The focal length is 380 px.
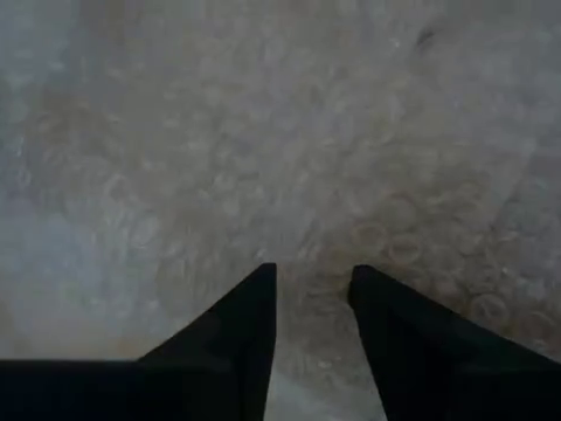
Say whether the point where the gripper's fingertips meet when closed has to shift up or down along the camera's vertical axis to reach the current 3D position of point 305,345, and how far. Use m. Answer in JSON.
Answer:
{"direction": "down", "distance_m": 0.021}

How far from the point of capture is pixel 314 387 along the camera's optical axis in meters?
0.113

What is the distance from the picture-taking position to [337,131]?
11.5 cm

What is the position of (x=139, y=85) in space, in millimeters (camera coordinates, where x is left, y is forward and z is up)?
(53, 142, 47)

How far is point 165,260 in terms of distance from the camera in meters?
0.134

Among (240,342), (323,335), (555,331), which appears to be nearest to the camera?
(240,342)

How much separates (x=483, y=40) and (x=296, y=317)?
9.4cm

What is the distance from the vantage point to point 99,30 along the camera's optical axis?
151 millimetres

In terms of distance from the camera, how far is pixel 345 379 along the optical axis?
0.110 metres

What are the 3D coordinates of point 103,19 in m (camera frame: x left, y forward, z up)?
(0.071, 0.151, 0.077)

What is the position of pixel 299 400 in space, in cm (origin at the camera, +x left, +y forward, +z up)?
(-0.6, 11.4, -5.8)

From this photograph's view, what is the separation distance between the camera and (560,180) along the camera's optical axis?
94mm

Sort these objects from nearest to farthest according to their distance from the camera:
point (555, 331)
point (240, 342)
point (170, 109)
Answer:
point (240, 342), point (555, 331), point (170, 109)

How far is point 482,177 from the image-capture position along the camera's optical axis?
0.100 metres

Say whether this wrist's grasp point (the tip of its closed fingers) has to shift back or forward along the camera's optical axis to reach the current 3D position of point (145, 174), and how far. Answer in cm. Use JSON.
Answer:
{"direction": "forward", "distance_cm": 2.9}

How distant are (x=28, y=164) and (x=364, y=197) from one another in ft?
0.467

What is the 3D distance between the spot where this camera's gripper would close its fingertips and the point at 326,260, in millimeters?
8

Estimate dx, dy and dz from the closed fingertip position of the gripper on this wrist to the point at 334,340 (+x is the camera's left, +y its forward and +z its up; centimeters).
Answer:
(-0.6, 0.2, -1.9)

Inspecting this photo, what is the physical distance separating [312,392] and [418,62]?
0.333ft

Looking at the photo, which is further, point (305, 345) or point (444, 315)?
point (305, 345)

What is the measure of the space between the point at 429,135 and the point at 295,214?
45mm

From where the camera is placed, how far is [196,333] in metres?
0.064

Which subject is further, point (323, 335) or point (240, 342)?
point (323, 335)

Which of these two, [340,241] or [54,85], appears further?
[54,85]

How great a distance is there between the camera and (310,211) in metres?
0.116

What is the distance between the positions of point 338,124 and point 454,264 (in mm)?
52
